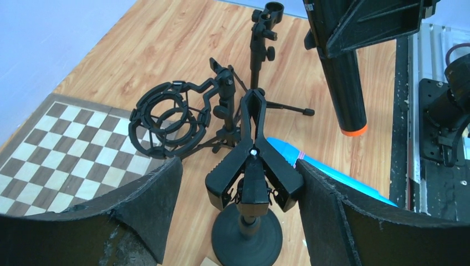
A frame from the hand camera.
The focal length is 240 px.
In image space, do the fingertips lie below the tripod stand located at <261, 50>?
yes
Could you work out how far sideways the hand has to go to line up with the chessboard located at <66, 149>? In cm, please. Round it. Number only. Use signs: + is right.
-31
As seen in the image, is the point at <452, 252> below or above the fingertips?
below
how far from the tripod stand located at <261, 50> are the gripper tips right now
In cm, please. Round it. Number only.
25
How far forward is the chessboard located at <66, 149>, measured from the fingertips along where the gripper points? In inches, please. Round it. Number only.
6
